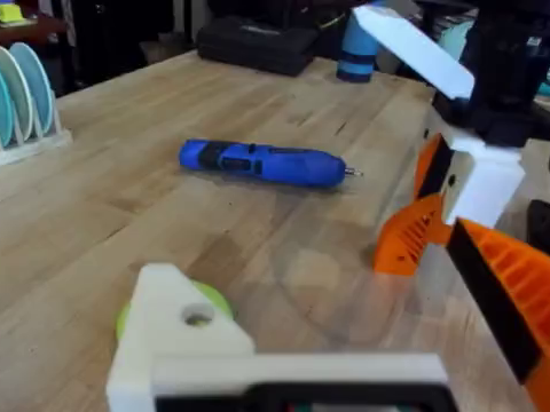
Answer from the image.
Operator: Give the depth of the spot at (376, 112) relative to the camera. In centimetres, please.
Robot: Roughly 74.8 centimetres from the viewpoint.
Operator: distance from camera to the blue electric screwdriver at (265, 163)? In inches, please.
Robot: 19.7 inches.
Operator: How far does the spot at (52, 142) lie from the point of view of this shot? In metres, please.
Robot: Around 0.535 metres.
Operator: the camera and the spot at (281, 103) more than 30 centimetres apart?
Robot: Yes
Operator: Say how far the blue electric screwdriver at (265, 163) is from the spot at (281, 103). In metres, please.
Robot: Roughly 0.273 metres in a straight line.
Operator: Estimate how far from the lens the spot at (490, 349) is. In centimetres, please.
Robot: The camera is 35.7 centimetres from the spot at (490, 349).
